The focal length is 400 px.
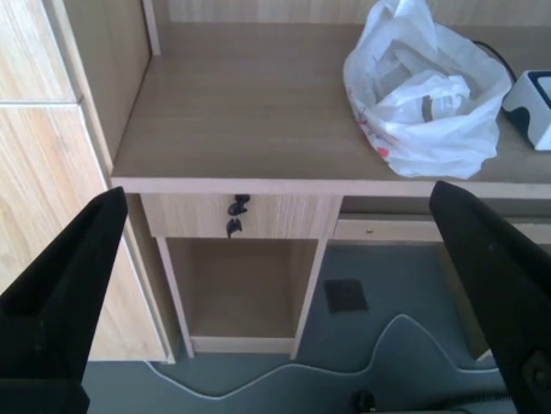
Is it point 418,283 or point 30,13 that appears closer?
point 30,13

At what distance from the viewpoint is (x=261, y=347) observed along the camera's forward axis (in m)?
1.013

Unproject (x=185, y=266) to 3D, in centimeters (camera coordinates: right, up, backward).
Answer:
(-19.8, -13.0, -84.7)

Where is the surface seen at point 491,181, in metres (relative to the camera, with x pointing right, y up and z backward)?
(0.292, 0.034, -0.566)

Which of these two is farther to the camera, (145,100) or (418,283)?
(418,283)

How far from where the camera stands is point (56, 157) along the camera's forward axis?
0.477 m

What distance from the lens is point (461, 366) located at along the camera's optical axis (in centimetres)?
109.0

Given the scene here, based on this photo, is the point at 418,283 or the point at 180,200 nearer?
the point at 180,200

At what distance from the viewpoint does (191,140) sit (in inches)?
22.38

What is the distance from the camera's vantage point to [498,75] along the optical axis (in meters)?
0.606

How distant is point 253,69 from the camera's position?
0.703 metres

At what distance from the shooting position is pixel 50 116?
43.6cm

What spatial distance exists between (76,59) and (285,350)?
862mm

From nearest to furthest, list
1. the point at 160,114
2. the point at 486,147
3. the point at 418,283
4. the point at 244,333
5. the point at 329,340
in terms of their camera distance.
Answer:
1. the point at 486,147
2. the point at 160,114
3. the point at 244,333
4. the point at 329,340
5. the point at 418,283

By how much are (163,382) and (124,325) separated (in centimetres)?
27.4

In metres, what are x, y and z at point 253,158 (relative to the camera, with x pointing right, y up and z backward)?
(-0.031, 0.066, -0.555)

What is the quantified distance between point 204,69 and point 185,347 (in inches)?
28.27

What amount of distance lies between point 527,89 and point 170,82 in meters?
0.549

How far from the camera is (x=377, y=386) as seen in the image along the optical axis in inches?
40.68

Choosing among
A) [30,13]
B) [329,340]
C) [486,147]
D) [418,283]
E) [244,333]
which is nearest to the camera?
[30,13]

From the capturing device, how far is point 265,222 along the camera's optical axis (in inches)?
24.06

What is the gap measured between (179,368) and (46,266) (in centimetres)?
103.0

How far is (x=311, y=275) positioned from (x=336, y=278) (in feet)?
1.563
